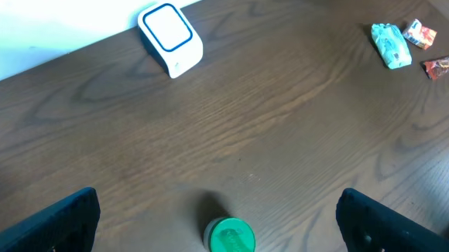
### Is the gripper's aim off the white barcode scanner by no more than 4 cm?
No

### In the approach direction, what's the distance between the fingertips and the white barcode scanner, in cm? Round it. Answer in a sentence.
Along the tool axis, the white barcode scanner sits beyond the tool tip by 42 cm.

### Please report the distance between the fingertips and the green-lidded jar. Report lengths in cm. Round it. Reply in plain English.
Straight-line range from the fingertips to the green-lidded jar: 30 cm.

